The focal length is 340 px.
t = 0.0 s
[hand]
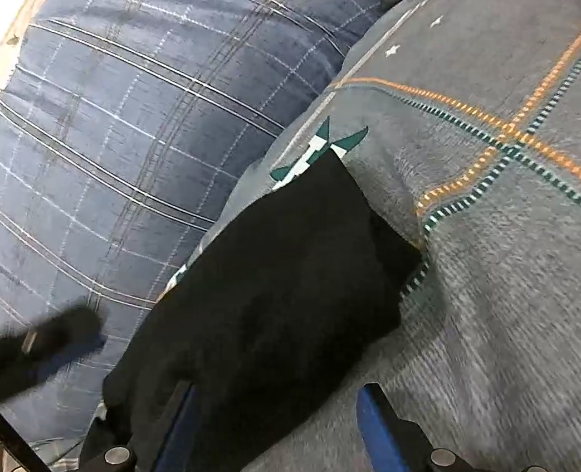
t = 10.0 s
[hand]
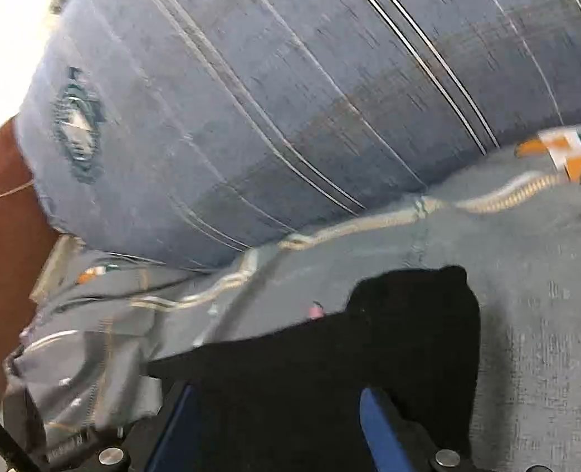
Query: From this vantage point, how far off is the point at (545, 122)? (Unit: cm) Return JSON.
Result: {"answer_cm": 22.3}
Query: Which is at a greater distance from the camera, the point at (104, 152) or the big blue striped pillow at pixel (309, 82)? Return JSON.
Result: {"answer": "point at (104, 152)"}
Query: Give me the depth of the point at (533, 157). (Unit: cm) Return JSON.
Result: {"answer_cm": 21.7}
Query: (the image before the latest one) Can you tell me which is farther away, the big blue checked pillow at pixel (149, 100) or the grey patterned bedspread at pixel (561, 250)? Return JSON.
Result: {"answer": "big blue checked pillow"}
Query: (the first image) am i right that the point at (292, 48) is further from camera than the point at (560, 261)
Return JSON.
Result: {"answer": true}
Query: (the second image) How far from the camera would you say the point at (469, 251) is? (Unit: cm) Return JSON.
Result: {"answer_cm": 20.6}
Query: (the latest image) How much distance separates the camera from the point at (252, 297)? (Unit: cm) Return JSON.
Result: {"answer_cm": 34.1}
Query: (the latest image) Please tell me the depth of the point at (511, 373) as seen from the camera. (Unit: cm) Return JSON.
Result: {"answer_cm": 13.3}
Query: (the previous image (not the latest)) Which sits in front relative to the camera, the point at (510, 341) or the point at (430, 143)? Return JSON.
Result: {"answer": "point at (510, 341)"}
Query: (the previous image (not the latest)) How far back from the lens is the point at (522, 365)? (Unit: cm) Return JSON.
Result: {"answer_cm": 8.5}
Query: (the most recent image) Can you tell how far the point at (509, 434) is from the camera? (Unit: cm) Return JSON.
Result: {"answer_cm": 11.4}
